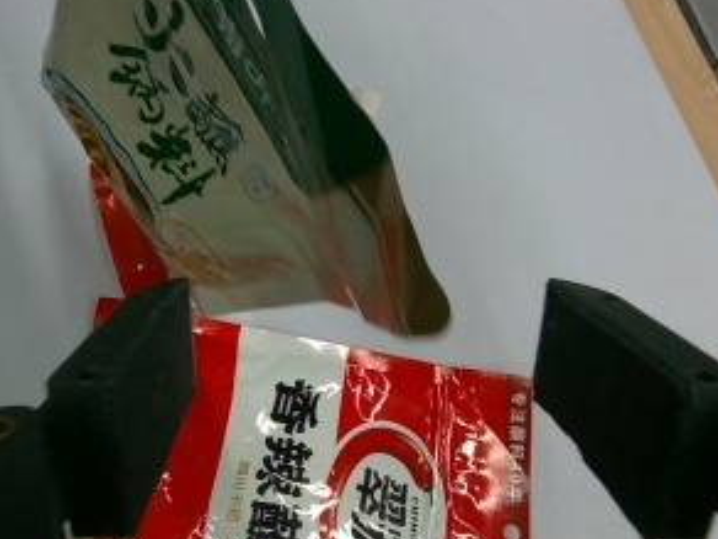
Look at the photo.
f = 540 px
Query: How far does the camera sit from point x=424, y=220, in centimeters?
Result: Around 31.8 cm
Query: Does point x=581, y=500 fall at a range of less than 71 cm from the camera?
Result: Yes
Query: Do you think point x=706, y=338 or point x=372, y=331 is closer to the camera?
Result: Point x=372, y=331
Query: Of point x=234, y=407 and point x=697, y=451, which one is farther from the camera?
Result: Point x=234, y=407
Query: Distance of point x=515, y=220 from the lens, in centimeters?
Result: Around 33.8 cm
